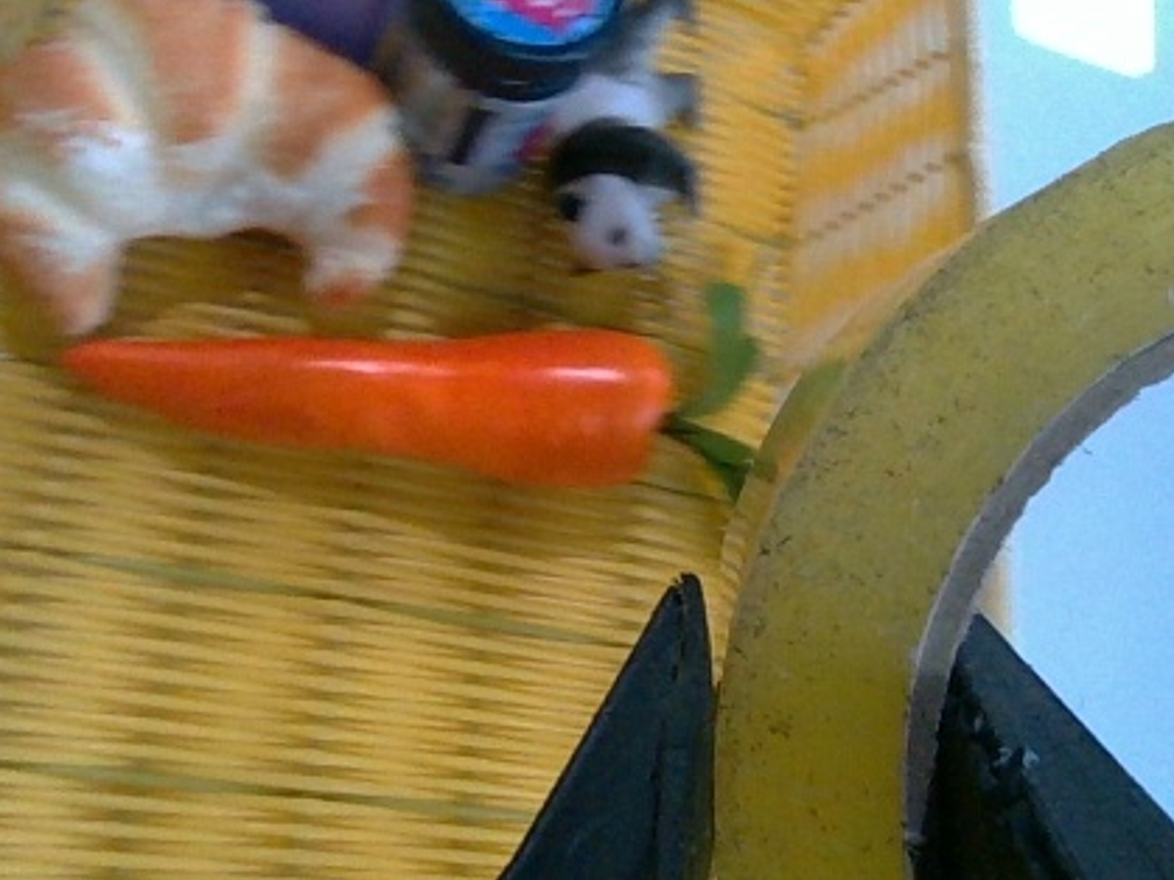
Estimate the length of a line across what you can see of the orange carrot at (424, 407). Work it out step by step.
True size ≈ 12.6 cm
Edges: (133, 407), (668, 407)
Size in the image = 668 − 133 = 535 px
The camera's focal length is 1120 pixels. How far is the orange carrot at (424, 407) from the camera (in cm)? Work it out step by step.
Depth = focal length × true size / size in the image = 1120 × 12.6 / 535 = 26.4 cm
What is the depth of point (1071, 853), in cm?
6.7
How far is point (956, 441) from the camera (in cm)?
8.5
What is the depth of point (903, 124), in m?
0.336
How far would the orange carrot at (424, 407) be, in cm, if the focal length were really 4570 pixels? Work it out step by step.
Depth = focal length × true size / size in the image = 4570 × 12.6 / 535 = 107.6 cm
